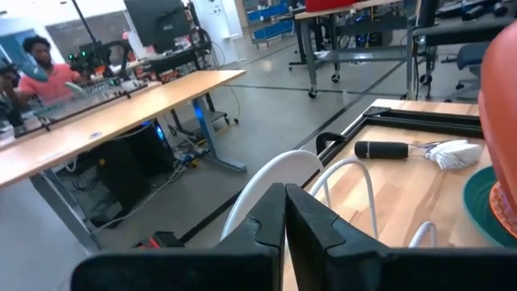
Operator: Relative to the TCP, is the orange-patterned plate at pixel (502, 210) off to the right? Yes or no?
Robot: yes
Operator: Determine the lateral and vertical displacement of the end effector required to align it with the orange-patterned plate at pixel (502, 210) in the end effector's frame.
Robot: right 32.6 centimeters and down 15.0 centimeters
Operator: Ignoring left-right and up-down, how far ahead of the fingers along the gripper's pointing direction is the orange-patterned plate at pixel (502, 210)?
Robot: 21.5 centimeters
